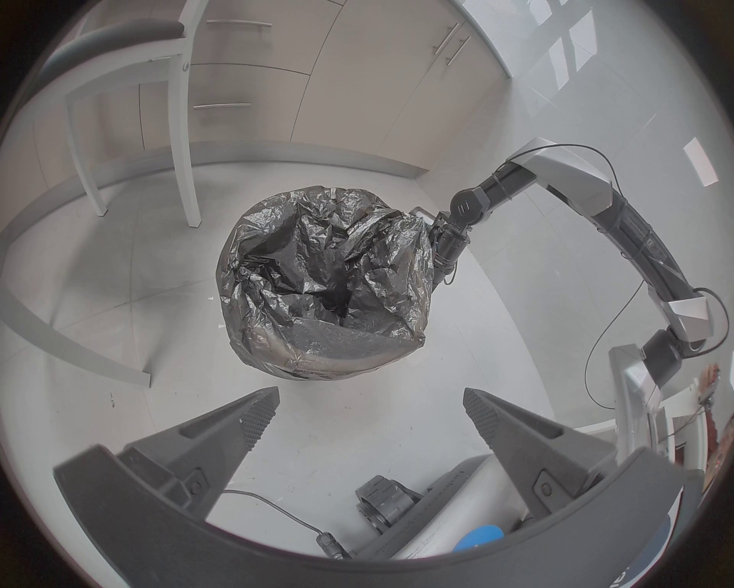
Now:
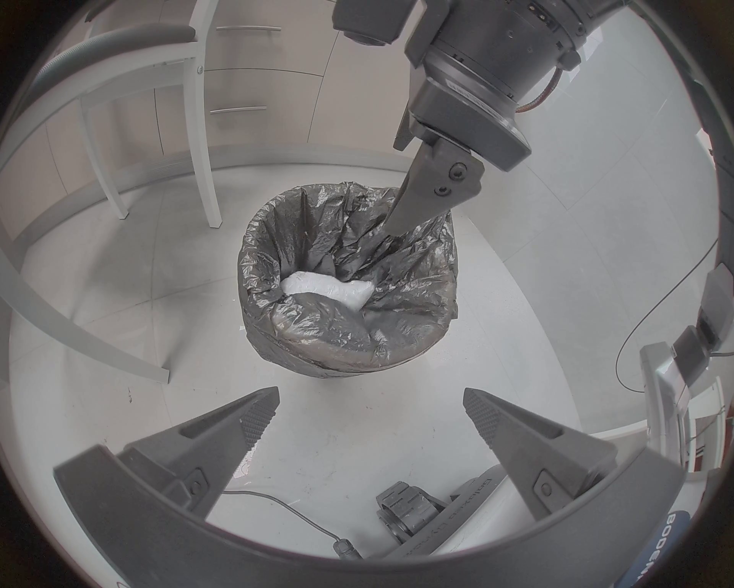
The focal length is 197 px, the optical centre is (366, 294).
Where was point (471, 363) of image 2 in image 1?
[446, 363]
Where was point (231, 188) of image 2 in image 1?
[211, 186]
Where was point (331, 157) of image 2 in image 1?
[314, 156]
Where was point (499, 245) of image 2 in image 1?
[477, 248]
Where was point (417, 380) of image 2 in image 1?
[394, 380]
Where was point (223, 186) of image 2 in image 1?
[203, 183]
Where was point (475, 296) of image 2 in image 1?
[452, 298]
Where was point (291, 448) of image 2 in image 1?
[273, 448]
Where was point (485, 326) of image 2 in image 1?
[460, 327]
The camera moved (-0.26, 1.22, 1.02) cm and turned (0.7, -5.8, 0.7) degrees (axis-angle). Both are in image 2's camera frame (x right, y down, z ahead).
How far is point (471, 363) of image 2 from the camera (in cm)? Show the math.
In image 1: (446, 363)
Lens distortion: too large to triangulate
Depth ≈ 50.0 cm
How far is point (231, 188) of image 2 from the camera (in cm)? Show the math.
In image 1: (211, 186)
Lens distortion: too large to triangulate
Depth ≈ 48.7 cm
